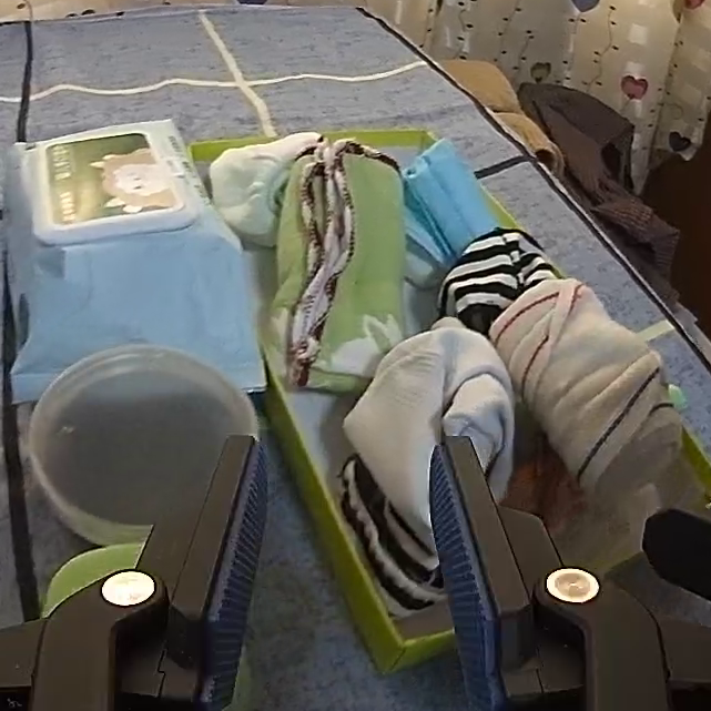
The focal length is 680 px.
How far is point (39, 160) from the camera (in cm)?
28.4
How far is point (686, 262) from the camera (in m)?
1.08
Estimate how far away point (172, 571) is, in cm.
8.4
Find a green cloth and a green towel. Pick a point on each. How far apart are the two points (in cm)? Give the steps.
Green cloth: pixel (361, 327), depth: about 27.5 cm
Green towel: pixel (343, 237), depth: about 28.3 cm
Offset in the image plane: about 3.7 cm
Depth offset = 28.3 - 27.5 = 0.8 cm
Distance = sqrt(offset in the image plane^2 + depth offset^2) = sqrt(3.7^2 + 0.8^2) = 3.8 cm
